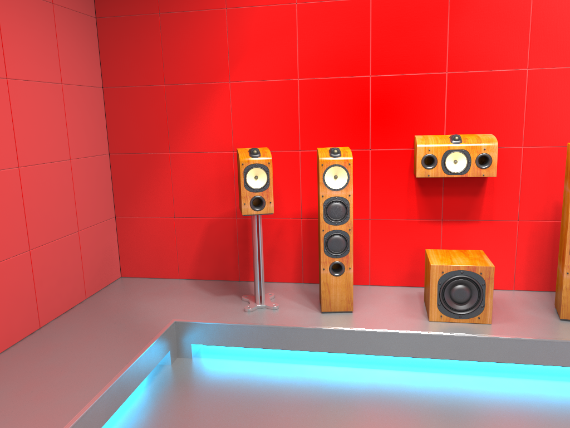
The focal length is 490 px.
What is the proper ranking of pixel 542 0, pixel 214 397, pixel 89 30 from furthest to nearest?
pixel 89 30 > pixel 542 0 > pixel 214 397

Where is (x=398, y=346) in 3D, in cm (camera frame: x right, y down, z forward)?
(66, 77, 288)

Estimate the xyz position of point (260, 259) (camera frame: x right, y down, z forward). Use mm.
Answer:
(-162, 301, 3238)

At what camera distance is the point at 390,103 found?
338cm

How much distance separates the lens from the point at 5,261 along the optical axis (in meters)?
2.78

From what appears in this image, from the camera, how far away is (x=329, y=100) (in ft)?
11.3

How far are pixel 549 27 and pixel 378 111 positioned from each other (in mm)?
1162

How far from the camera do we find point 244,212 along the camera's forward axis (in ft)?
10.2

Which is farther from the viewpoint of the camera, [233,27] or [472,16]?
[233,27]

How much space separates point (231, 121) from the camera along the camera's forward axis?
361 cm

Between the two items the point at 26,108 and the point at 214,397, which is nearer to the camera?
the point at 214,397

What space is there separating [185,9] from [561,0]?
2473 mm

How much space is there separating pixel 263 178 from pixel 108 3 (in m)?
1.82

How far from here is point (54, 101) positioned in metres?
3.18

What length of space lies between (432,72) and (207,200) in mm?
1847

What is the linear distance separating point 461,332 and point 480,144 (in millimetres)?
1177

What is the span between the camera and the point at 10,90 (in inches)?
111

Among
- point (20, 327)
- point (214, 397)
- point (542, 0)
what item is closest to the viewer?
point (214, 397)

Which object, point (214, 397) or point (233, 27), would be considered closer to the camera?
point (214, 397)

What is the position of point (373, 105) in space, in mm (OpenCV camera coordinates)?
(608, -746, 3401)

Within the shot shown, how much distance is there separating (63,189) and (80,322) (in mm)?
879

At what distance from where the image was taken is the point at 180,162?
3.74 metres

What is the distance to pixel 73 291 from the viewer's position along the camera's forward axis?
3.40 m
